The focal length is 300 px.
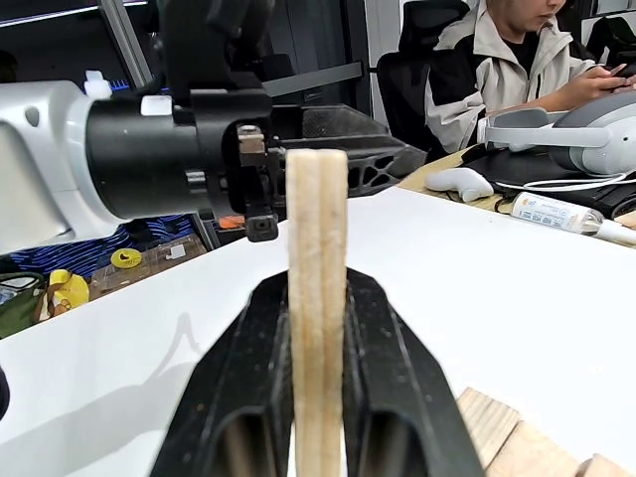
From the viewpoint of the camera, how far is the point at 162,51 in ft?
0.396

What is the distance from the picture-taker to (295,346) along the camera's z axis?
0.070 m

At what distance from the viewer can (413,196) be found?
1.878 ft

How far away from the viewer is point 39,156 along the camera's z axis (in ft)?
0.377

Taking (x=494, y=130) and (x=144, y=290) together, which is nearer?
(x=144, y=290)

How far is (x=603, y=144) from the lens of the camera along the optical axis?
1.376ft

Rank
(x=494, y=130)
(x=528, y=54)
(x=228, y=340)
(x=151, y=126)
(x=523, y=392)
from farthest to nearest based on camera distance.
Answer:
(x=528, y=54) > (x=494, y=130) > (x=523, y=392) > (x=151, y=126) > (x=228, y=340)

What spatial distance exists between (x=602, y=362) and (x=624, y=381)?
0.019 m

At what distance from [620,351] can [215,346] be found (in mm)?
334

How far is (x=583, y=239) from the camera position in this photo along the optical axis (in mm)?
375

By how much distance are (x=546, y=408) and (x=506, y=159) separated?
0.532 m

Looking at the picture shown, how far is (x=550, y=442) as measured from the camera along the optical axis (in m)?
0.183

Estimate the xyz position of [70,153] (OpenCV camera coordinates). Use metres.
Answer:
(-0.098, -0.040, 0.119)

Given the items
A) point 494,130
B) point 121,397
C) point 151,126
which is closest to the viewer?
point 151,126

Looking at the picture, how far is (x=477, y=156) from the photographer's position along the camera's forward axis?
0.680m

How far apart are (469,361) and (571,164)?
1.358ft

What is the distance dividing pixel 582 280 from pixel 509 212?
17.9cm

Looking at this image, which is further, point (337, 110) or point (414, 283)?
point (414, 283)

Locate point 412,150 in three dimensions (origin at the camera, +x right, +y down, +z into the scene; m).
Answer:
(0.042, -0.046, 0.132)

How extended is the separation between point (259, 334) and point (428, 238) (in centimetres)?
42.1

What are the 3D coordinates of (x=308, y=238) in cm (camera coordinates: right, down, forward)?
(-0.2, -0.4, 6.8)

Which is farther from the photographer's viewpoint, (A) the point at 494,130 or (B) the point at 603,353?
(A) the point at 494,130

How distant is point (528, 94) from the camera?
91.9cm
